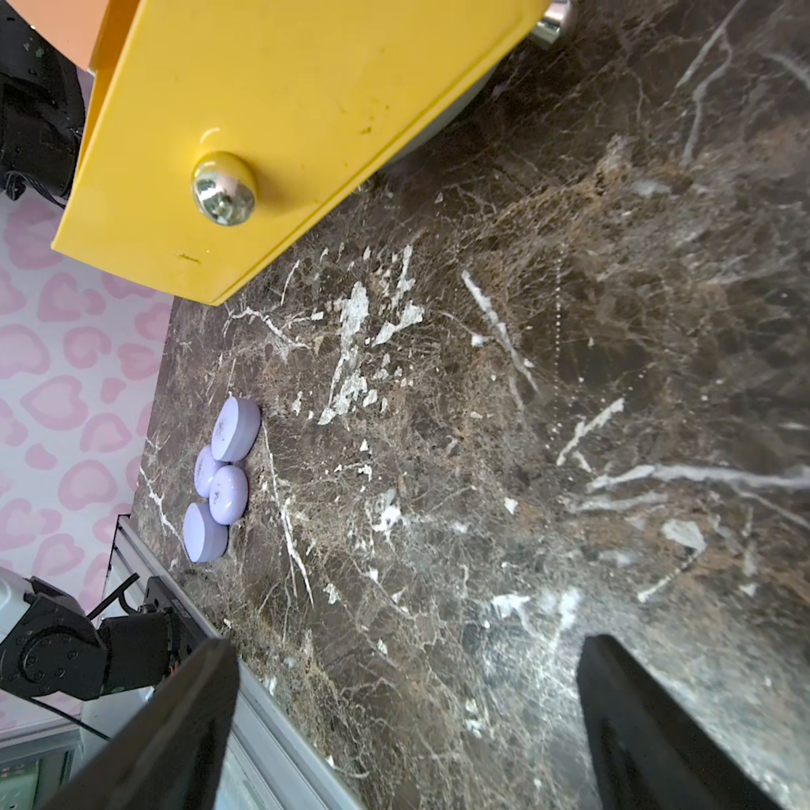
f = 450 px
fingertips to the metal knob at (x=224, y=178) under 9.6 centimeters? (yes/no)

No.

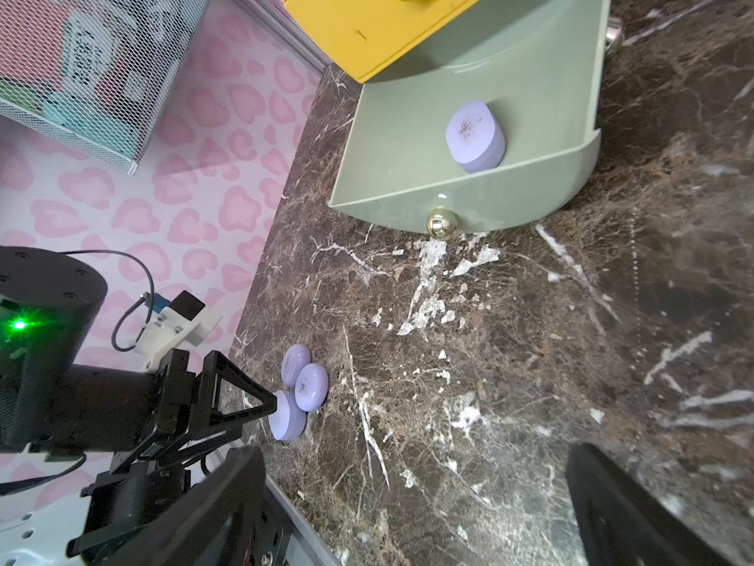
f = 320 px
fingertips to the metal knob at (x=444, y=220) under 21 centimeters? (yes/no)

Yes.

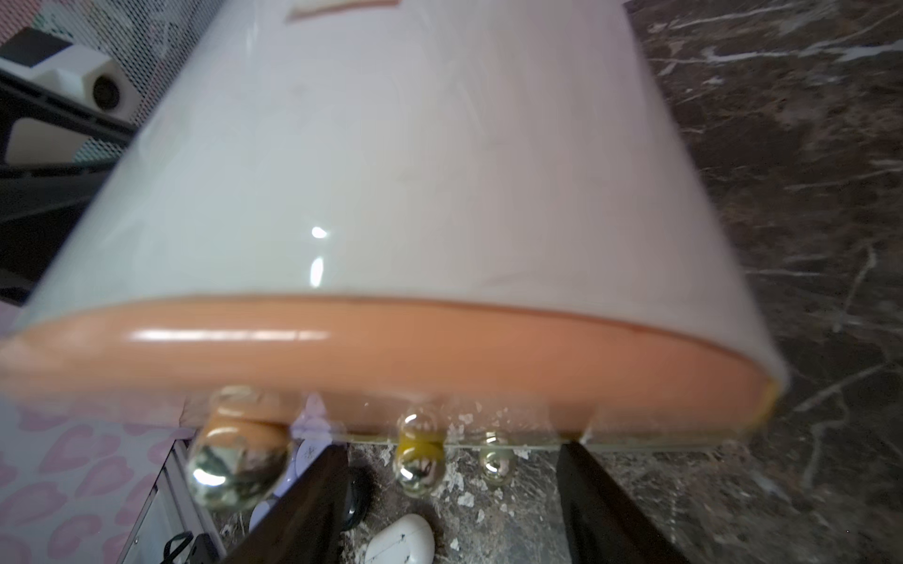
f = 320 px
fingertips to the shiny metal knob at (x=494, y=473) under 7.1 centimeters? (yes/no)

No.

